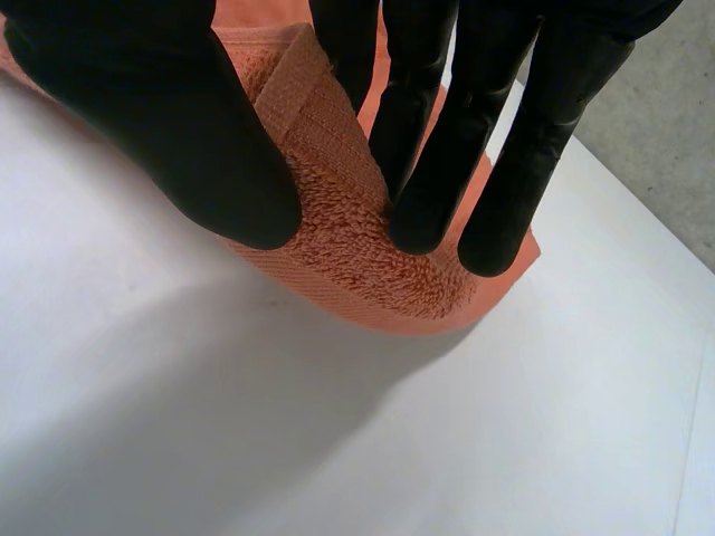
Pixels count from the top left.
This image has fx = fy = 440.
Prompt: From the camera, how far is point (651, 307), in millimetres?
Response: About 393 mm.

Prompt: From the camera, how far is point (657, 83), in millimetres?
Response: About 521 mm.

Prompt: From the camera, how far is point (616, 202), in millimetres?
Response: About 520 mm.

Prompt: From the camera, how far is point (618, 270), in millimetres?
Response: About 404 mm.

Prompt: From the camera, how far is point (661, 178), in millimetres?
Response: About 549 mm.

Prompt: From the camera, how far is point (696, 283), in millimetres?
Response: About 497 mm.

